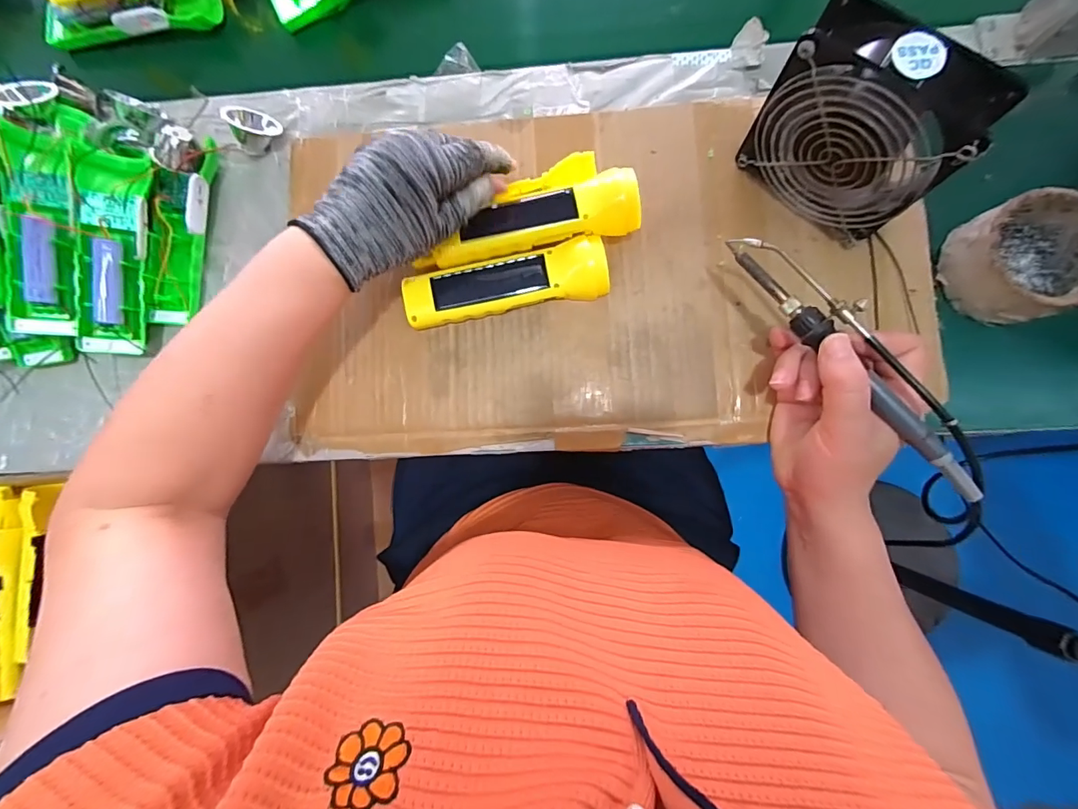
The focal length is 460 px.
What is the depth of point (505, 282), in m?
0.354
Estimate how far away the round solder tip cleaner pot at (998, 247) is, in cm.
34.0
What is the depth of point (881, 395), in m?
0.278
